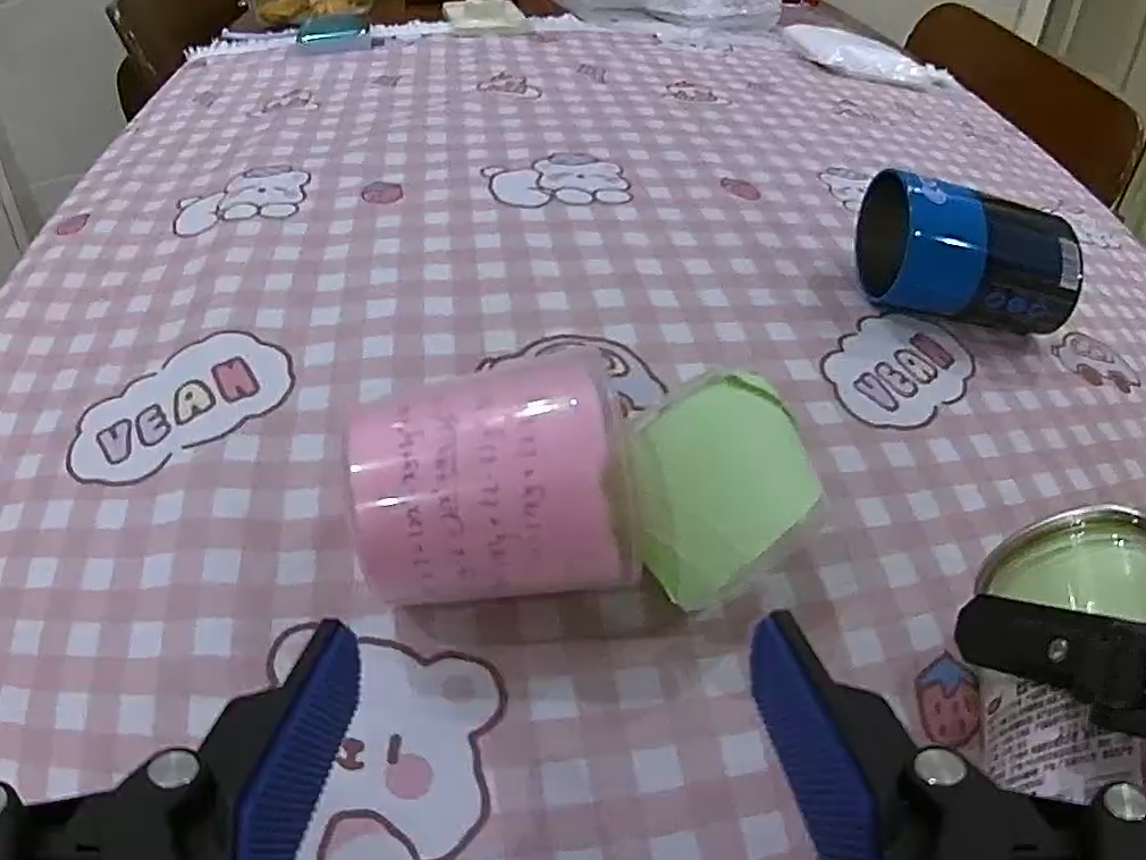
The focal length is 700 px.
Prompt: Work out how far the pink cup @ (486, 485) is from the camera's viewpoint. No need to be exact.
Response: 6 in

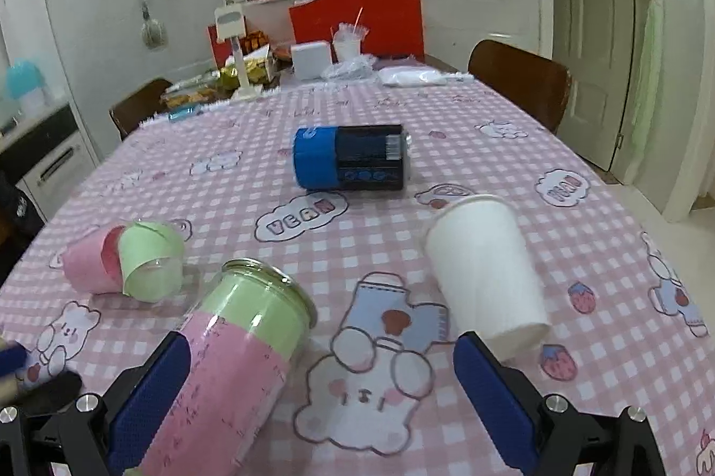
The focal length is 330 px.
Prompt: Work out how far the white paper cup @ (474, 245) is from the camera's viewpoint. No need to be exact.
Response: 7 in

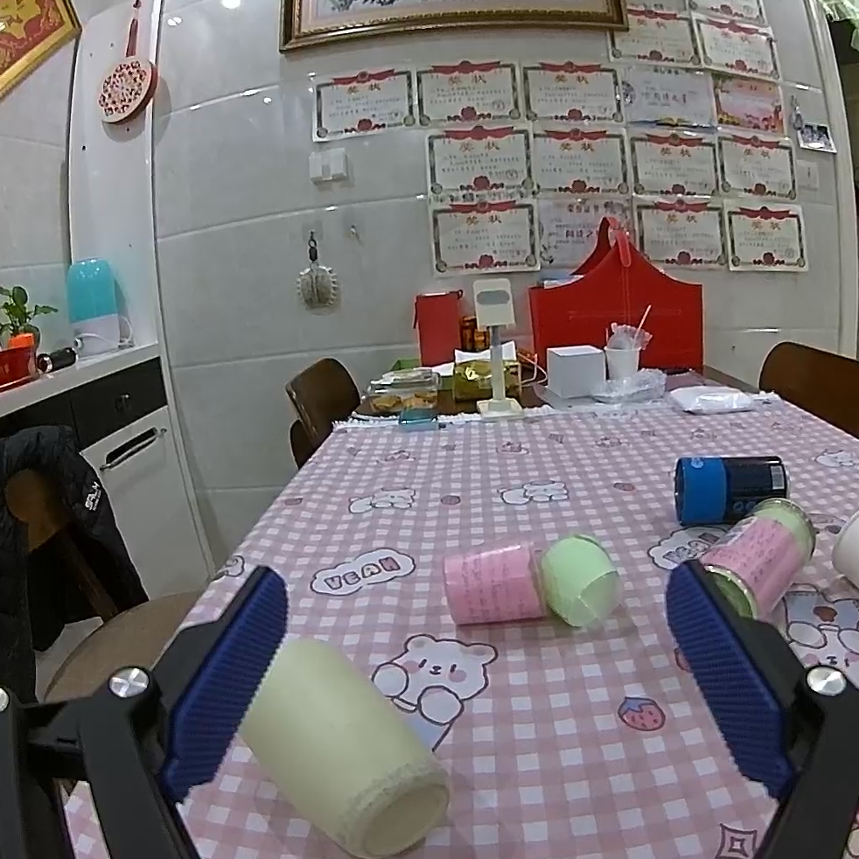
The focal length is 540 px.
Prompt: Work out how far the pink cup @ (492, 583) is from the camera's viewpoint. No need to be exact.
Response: 14 in

